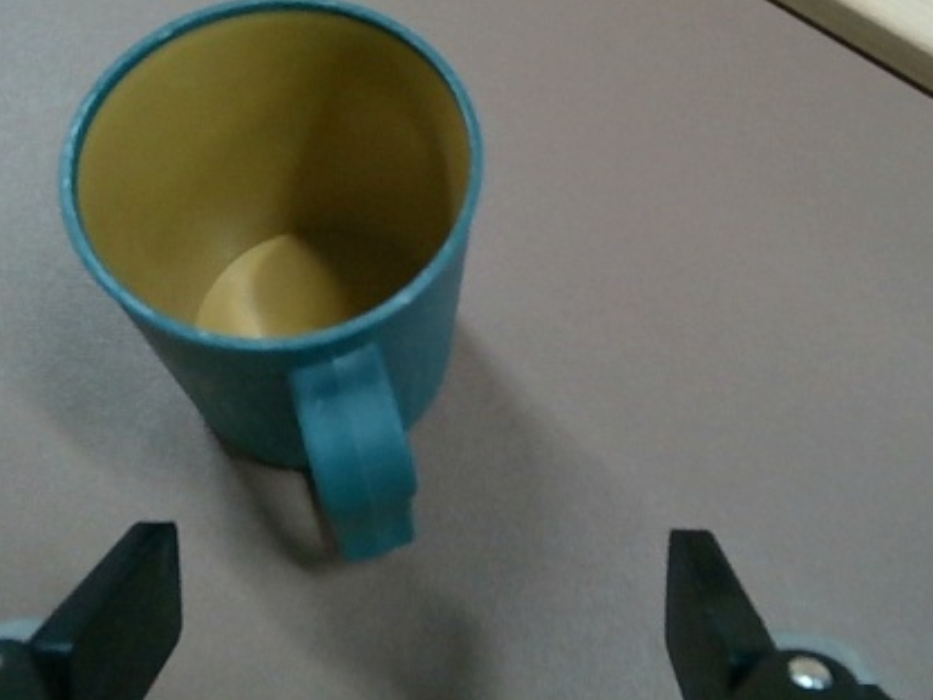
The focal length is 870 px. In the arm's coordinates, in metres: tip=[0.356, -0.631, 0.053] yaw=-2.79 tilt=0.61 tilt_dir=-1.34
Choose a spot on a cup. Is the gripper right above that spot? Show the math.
Cup: pixel (271, 153)
Going straight down, the gripper lands at: (421, 619)
Gap right in the image ≈ -0.042 m
Gap up in the image ≈ 0.109 m
Image right, in the arm's axes = (cos(yaw), sin(yaw)) = (cos(-2.79), sin(-2.79)) = (-0.939, -0.344)
Image up, in the arm's axes = (-sin(yaw), cos(yaw)) = (0.344, -0.939)
Move = gap right × image right + gap up × image up = -0.042 × (-0.939, -0.344) + 0.109 × (0.344, -0.939) = (0.077, -0.088) m
Goal = tip + move = (0.356, -0.631) + (0.077, -0.088) = (0.433, -0.719) m
Distance to move = √(0.077² + (-0.088)²) = 0.117 m
Lined up (within 0.02 m)? 0.117 ≥ 0.02, so no
